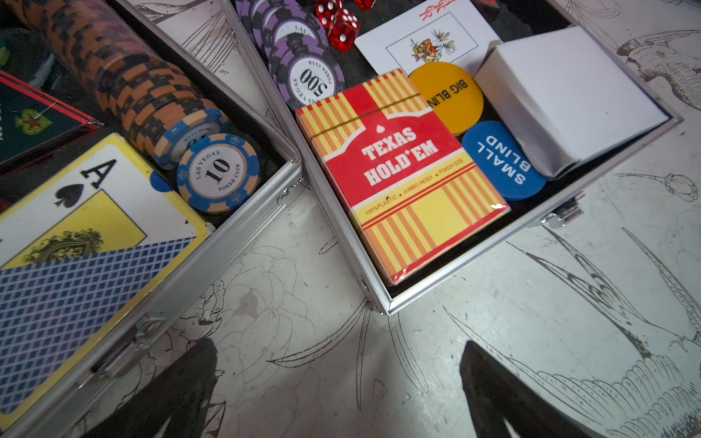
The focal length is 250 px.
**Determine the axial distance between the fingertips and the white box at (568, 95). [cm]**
7.8 cm.

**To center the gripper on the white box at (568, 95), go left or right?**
Right.

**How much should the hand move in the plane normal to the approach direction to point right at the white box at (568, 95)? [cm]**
Right by 12.0 cm; up by 8.2 cm.

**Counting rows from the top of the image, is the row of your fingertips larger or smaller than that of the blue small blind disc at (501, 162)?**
Larger.

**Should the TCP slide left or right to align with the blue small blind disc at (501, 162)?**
Right.

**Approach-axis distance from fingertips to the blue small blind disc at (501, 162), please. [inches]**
2.7 in.

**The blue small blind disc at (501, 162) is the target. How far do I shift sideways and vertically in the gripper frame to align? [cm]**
Right by 8.8 cm; up by 5.1 cm.

